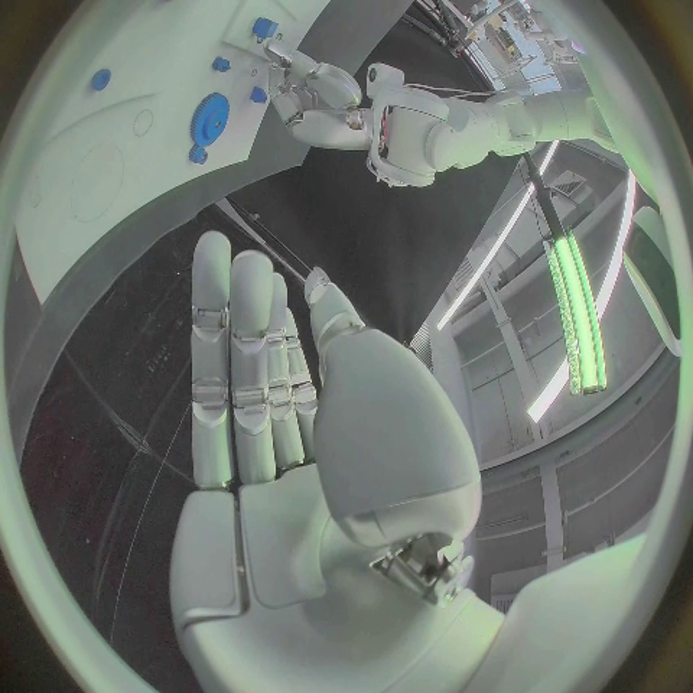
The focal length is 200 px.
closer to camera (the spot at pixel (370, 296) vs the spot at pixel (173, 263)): spot at pixel (173, 263)
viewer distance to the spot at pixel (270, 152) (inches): 15
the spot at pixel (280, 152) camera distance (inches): 17
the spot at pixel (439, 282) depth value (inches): 50
